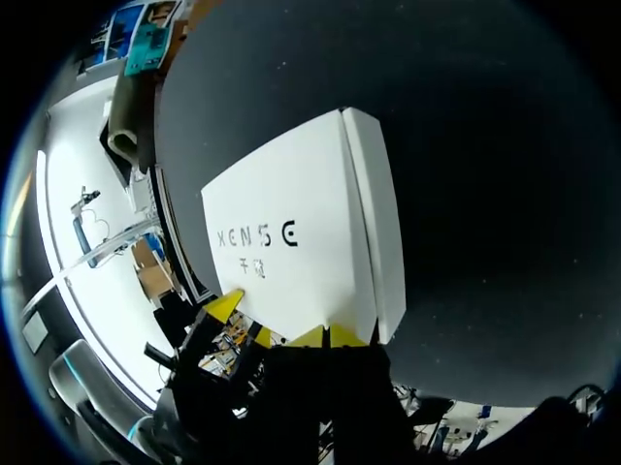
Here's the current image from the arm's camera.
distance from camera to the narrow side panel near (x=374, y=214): 9.6 cm
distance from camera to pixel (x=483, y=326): 11.0 cm
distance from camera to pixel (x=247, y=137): 18.0 cm
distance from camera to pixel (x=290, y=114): 14.1 cm
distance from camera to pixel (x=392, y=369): 18.6 cm
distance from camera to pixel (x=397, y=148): 10.8 cm
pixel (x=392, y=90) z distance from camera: 9.2 cm
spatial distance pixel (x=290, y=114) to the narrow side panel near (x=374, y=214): 11.7 cm
